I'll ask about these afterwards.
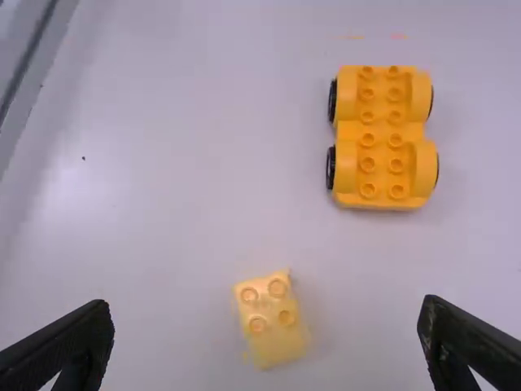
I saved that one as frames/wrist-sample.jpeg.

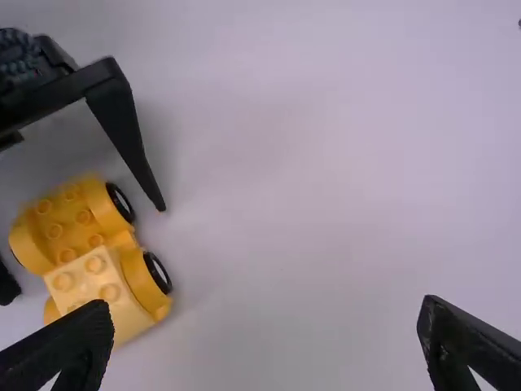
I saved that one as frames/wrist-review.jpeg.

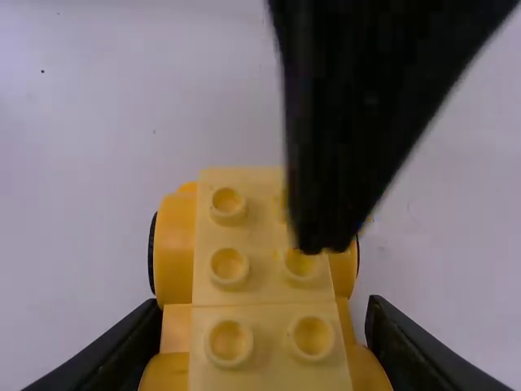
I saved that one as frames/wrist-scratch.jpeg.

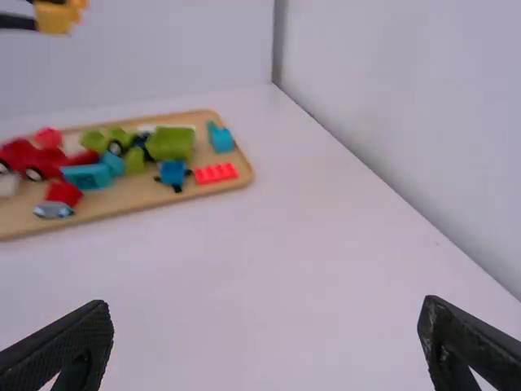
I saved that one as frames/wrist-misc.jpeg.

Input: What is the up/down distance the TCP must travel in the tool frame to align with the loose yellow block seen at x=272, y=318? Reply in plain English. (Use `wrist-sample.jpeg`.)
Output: Roughly 5.8 centimeters down.
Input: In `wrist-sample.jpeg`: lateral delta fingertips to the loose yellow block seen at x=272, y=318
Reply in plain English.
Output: It comes to 0.5 centimeters right.
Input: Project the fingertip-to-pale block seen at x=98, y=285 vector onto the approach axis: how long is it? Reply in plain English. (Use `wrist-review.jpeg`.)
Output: Approx. 5.1 centimeters.
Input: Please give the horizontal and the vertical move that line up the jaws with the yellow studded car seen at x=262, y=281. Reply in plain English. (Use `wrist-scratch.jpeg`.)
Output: Move 0.0 centimeters left and 2.8 centimeters up.
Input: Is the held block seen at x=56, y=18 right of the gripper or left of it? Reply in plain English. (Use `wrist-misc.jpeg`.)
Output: Left, no doubt.
